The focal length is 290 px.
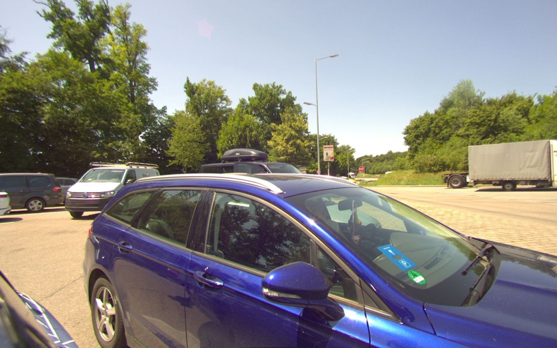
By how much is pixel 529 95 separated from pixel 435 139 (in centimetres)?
1236

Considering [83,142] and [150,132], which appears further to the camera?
[150,132]

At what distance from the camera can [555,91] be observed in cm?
3508

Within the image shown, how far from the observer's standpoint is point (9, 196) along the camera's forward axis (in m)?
12.1

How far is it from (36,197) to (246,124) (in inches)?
968

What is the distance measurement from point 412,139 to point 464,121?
28.0ft

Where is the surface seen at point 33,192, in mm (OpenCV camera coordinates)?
(-10505, 805, 12630)

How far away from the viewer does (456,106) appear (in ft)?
142

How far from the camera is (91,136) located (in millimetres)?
26711

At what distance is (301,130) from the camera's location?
24.3 meters

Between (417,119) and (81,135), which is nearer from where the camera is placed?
(81,135)

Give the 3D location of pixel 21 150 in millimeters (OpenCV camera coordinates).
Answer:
(-18686, -1598, 21373)

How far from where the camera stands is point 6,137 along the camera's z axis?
815 inches

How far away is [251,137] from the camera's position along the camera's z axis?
116 feet

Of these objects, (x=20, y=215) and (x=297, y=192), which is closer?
(x=297, y=192)

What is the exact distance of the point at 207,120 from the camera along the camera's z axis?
143ft

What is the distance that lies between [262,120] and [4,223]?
6507 centimetres

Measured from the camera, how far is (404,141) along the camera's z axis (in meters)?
52.0

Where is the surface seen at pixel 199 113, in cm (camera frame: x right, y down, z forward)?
(-1175, -910, 4573)

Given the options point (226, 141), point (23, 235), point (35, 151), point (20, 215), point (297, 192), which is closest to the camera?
point (297, 192)

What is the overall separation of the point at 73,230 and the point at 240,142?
87.3 ft

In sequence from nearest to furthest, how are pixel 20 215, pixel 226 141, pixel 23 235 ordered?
pixel 23 235
pixel 20 215
pixel 226 141

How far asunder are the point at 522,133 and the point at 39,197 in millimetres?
44474
